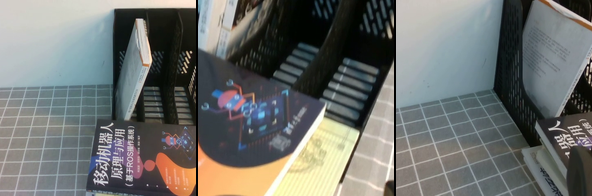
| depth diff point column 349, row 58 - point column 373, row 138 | 129 mm. |
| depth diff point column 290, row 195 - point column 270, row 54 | -248 mm. |
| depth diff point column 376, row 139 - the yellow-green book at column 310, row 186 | 203 mm. |
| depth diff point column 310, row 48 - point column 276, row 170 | 356 mm. |
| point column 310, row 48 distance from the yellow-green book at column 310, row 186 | 375 mm. |
